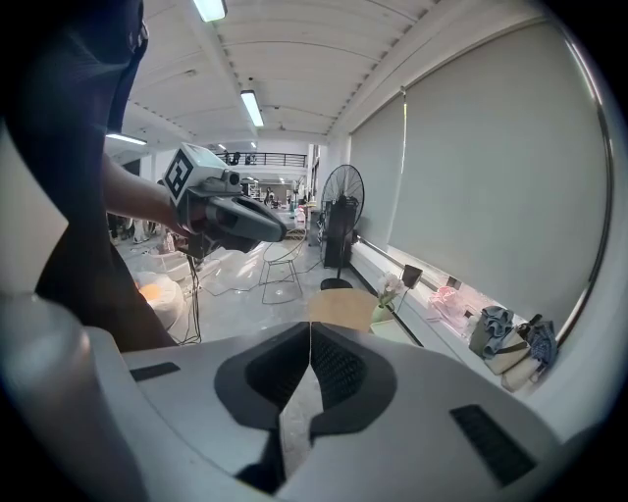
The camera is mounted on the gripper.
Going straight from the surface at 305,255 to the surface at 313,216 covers 96 centimetres.
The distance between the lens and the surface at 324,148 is 359 centimetres.
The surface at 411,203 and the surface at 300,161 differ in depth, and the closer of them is the surface at 411,203.
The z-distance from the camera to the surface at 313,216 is 329 centimetres.
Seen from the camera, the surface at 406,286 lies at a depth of 123 centimetres.
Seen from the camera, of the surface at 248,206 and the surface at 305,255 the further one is the surface at 305,255.
